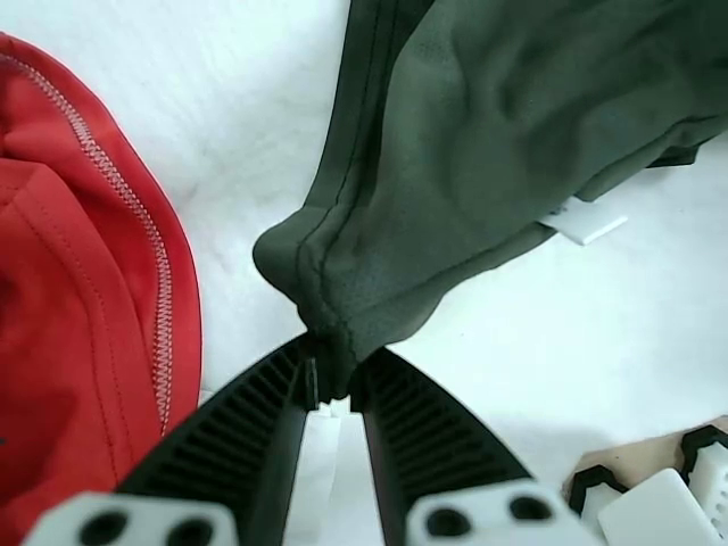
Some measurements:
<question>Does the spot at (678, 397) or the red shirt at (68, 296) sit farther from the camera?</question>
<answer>spot at (678, 397)</answer>
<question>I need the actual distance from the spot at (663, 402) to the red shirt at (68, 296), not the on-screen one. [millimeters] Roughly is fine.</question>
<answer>259</answer>
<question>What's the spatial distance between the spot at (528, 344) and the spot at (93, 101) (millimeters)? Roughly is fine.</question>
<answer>212</answer>
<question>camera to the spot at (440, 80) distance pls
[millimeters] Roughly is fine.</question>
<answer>180</answer>
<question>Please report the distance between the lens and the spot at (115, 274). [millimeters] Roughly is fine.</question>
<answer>189</answer>
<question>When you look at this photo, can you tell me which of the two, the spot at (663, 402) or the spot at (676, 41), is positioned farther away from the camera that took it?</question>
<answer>spot at (663, 402)</answer>
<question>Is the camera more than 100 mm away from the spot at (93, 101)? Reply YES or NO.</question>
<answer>YES</answer>
